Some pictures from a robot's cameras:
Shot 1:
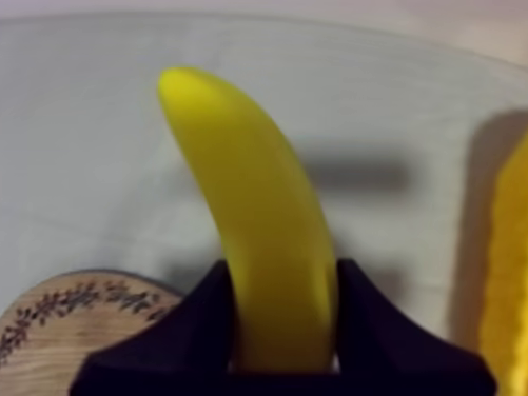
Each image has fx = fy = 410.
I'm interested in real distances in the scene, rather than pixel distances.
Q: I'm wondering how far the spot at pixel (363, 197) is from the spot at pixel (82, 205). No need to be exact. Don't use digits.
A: Twenty-three centimetres
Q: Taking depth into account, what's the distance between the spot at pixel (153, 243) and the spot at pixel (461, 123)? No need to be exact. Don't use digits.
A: Twenty-six centimetres
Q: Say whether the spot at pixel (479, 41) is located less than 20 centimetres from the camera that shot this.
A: No
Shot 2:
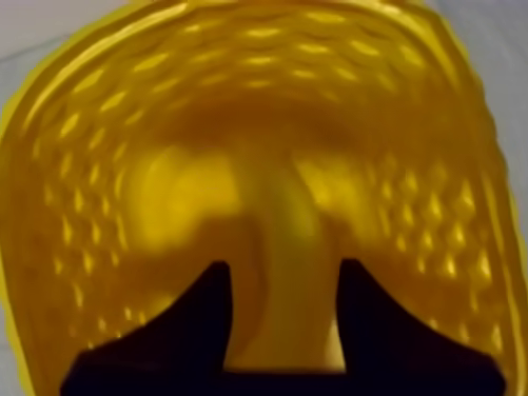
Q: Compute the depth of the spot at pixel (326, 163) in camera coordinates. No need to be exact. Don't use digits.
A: Twenty-two centimetres
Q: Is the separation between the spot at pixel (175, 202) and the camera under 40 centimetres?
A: Yes
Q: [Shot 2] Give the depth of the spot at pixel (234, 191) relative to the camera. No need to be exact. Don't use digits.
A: Twenty-two centimetres
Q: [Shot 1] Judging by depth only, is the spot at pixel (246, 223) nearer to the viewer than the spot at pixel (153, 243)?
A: Yes
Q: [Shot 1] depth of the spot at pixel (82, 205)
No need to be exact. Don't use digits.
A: Thirty-two centimetres
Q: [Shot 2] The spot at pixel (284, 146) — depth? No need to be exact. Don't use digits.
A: Twenty-two centimetres
